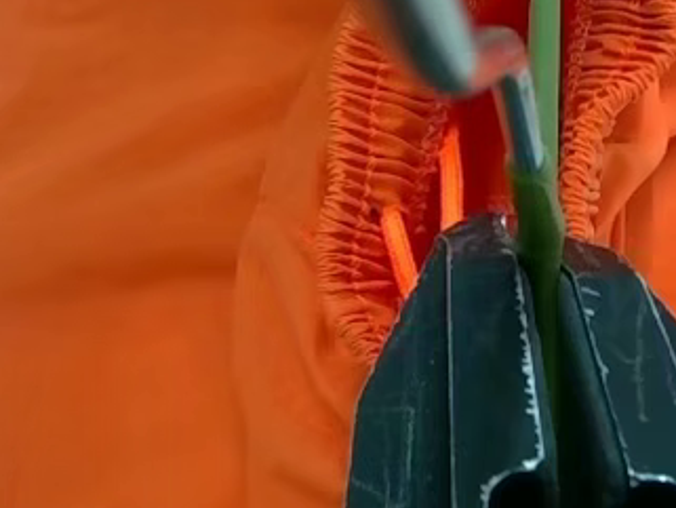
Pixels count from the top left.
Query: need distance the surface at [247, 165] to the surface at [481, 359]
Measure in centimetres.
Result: 16.7 centimetres
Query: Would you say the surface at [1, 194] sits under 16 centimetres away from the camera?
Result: No
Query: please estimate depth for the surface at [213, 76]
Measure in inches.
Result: 9.6 inches
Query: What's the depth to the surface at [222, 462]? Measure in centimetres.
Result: 19.6 centimetres
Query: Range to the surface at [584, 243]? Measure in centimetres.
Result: 8.1 centimetres
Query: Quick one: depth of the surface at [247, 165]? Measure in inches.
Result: 8.9 inches
